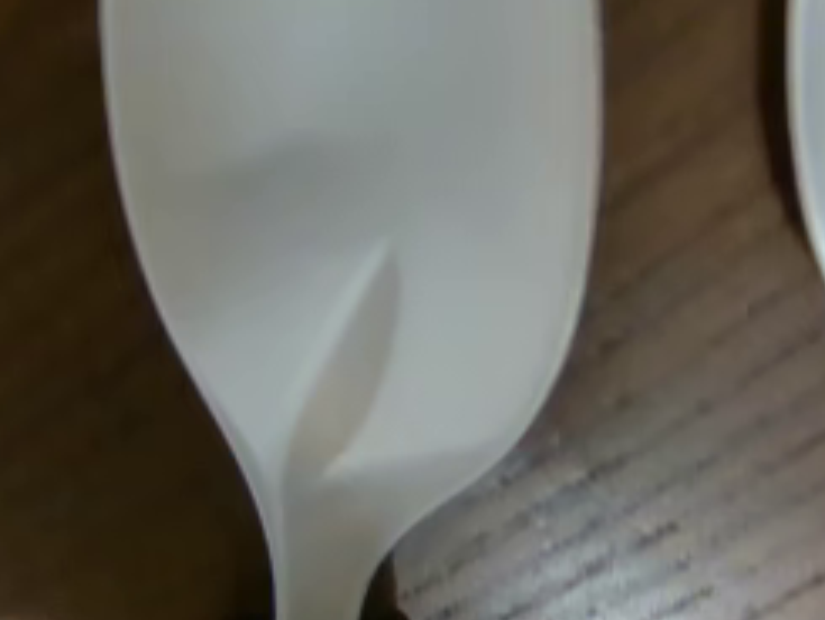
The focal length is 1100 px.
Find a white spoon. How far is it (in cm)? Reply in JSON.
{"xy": [351, 28], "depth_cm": 7.9}
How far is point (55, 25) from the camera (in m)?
0.080
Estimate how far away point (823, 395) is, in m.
0.087
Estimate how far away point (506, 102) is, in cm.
8.0
